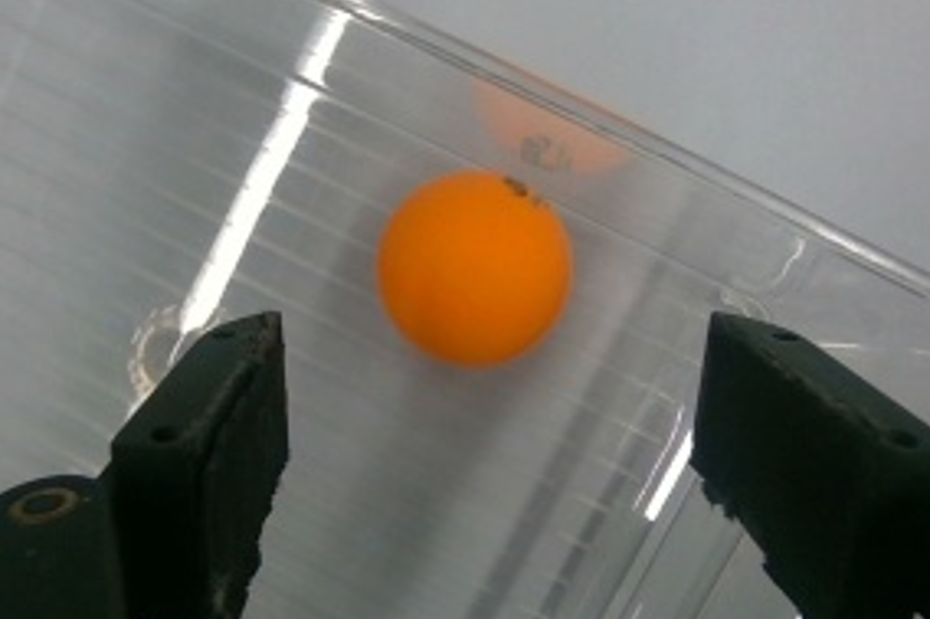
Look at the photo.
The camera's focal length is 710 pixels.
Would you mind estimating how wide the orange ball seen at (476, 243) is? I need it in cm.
3.8 centimetres
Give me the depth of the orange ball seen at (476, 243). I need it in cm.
13.6 centimetres
